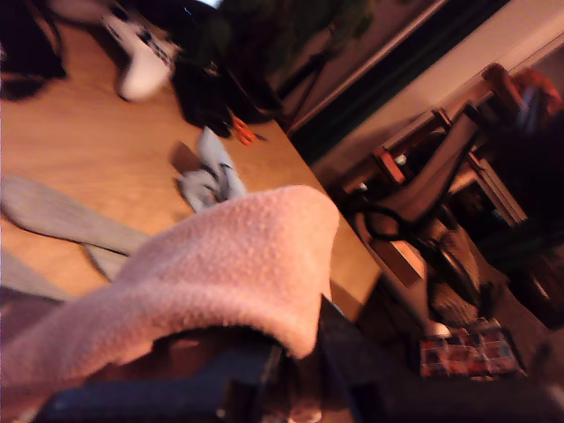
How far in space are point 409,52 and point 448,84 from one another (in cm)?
25.4

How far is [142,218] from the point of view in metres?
0.405

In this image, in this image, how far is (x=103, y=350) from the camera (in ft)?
0.287

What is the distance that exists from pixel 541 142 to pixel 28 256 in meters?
0.366

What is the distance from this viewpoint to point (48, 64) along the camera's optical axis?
0.413 meters

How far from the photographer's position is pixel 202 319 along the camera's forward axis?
8.4cm

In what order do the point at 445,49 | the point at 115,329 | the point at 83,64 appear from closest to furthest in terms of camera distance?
1. the point at 115,329
2. the point at 83,64
3. the point at 445,49

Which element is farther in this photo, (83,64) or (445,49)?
(445,49)

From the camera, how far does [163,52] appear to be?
530 mm

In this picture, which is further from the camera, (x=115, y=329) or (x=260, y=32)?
(x=260, y=32)

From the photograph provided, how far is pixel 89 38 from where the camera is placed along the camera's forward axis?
1.649 feet

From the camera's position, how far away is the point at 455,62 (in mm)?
1726

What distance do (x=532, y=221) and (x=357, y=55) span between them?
1802 millimetres

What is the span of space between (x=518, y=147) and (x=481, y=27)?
5.462ft

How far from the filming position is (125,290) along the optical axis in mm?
95

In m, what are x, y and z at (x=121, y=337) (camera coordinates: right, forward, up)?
(-0.036, 0.087, -0.026)

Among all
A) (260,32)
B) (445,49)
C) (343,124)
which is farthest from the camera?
(343,124)

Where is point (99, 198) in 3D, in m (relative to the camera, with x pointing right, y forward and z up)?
(-0.178, 0.378, 0.017)

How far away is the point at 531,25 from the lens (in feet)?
5.270

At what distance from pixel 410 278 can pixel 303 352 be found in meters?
1.357

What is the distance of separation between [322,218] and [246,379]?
50 mm

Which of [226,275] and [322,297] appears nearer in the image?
[226,275]

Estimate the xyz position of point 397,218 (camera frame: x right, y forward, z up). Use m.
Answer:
(0.377, 1.380, -0.006)
